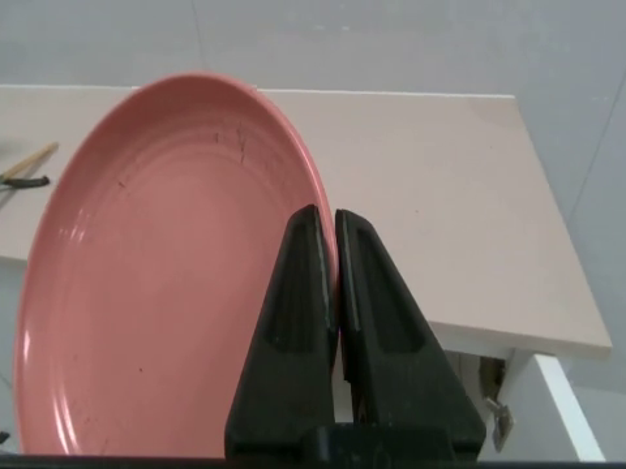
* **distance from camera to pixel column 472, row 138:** 68.5 cm.
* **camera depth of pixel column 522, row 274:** 45.4 cm.
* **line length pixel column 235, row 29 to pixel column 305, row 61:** 15.3 cm.
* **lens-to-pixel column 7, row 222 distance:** 56.9 cm.
